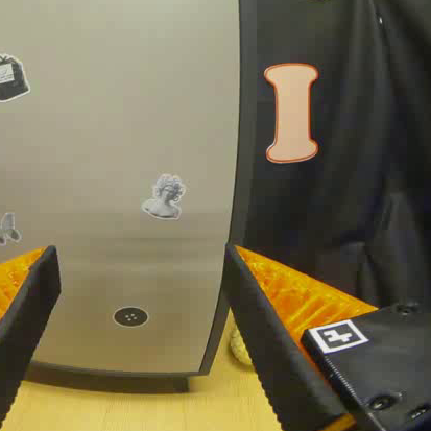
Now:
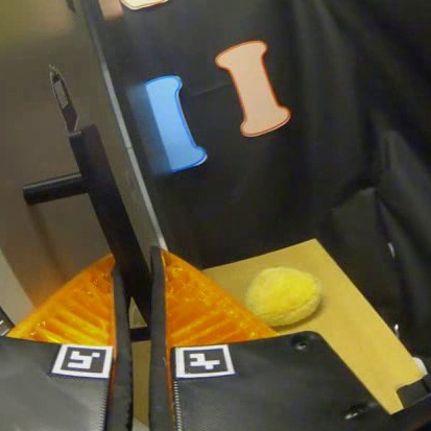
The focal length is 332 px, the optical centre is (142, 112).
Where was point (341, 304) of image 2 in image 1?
hidden
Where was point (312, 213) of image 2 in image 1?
[296, 252]
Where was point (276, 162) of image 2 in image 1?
[281, 191]
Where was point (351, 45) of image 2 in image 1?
[395, 98]
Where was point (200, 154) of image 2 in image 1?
hidden
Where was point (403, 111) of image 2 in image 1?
[422, 177]
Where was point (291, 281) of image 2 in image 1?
hidden
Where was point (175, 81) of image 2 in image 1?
hidden
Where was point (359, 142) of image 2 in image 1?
[367, 194]
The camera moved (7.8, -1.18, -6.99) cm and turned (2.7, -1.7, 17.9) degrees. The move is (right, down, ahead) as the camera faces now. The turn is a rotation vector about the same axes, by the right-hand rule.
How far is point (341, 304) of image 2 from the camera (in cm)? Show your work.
In image 1: hidden, so can't triangulate
Estimated depth ≈ 43.1 cm
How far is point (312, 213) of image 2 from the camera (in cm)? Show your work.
In image 1: (296, 252)
Lens distortion: too large to triangulate
Estimated depth ≈ 78.4 cm
